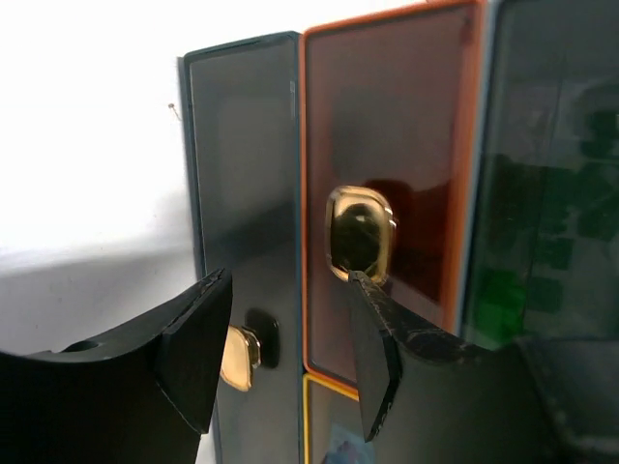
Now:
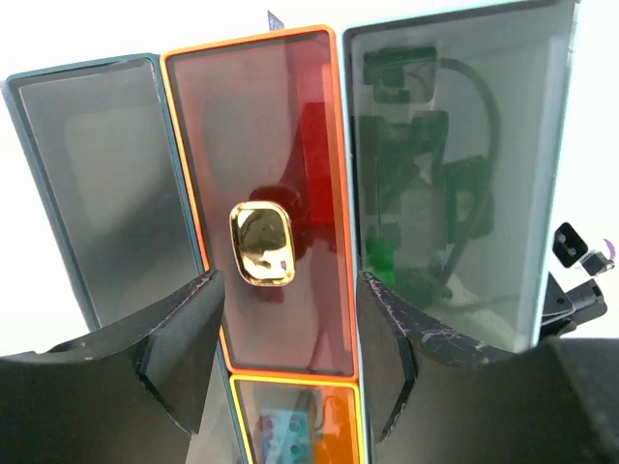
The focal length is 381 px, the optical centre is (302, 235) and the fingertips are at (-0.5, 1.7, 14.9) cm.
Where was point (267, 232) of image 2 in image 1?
[363, 223]
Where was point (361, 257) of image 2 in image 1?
[470, 277]
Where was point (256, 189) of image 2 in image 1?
[369, 180]
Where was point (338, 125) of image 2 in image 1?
[470, 115]
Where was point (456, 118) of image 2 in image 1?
out of view
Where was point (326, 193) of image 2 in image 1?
[442, 193]
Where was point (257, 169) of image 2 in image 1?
[374, 158]
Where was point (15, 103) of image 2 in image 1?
[186, 78]
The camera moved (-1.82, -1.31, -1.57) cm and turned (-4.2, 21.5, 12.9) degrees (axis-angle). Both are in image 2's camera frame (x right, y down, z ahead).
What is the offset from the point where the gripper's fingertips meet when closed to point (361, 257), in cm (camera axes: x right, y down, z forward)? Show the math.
In image 1: (470, 277)
Lens distortion: small
With the camera's turn undone = (470, 277) rotated by (4.2, -21.5, -12.9) degrees = (320, 227)
Shift in x = 320 - 361 = -41 px
Pixels from centre = 320 - 302 = 18 px
Depth = (focal length * move right - pixels from centre * move ahead) / shift = (381 * (-1.82) - 18 * (-1.57)) / (-41) = (-693.42 - (-28.26)) / (-41) = -665.16 / (-41) = 16.2 cm
Right of the camera = (x - centre x) * depth / focal length = (361 - 302) * 16.2 / 381 = 2.5 cm
Down from the camera = (y - centre y) * depth / focal length = (257 - 235) * 16.2 / 381 = 0.9 cm
Offset = (right, down, depth) - fingertips = (2.5, 0.9, 16.2) - (-0.5, 1.7, 14.9) = (3.0, -0.8, 1.3) cm
Between the fingers? maybe
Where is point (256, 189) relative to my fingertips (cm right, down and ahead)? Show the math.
In image 1: (369, 180)
Lens distortion: small
With the camera's turn undone = (369, 180) rotated by (4.2, -21.5, -12.9) degrees = (208, 153)
Shift in x = 208 - 256 = -48 px
Pixels from centre = 208 - 302 = -94 px
Depth = (focal length * move right - pixels from centre * move ahead) / shift = (381 * (-1.82) - (-94) * (-1.57)) / (-48) = (-693.42 - 147.58) / (-48) = -841 / (-48) = 17.5 cm
Right of the camera = (x - centre x) * depth / focal length = (256 - 302) * 17.5 / 381 = -2.1 cm
Down from the camera = (y - centre y) * depth / focal length = (189 - 235) * 17.5 / 381 = -2.1 cm
Offset = (right, down, depth) - fingertips = (-2.1, -2.1, 17.5) - (-0.5, 1.7, 14.9) = (-1.6, -3.8, 2.6) cm
Between the fingers? no
